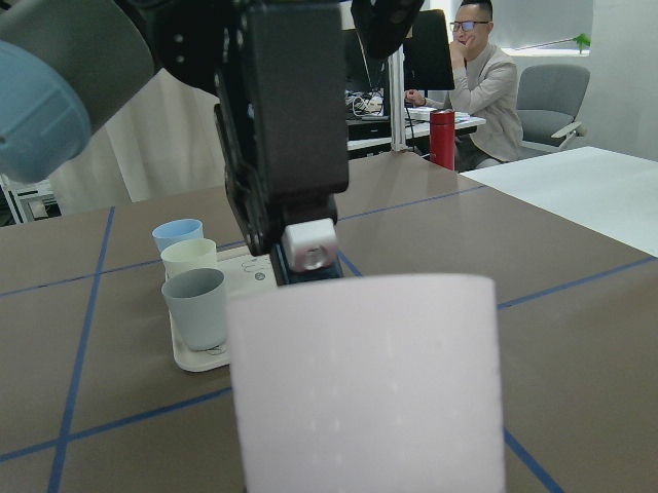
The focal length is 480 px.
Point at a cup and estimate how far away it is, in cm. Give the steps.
Location: (204, 317)
Opposite edges: (188, 271), (215, 345)
Size in the image = √((215 − 188)² + (345 − 271)²) = 79 px
Actual size ≈ 9.8 cm
Distance from the camera = focal length × actual size ÷ size in the image = 480 × 9.8 ÷ 79 = 59.5 cm
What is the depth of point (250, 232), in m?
0.23
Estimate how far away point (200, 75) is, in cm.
22.9
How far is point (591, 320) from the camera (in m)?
0.57
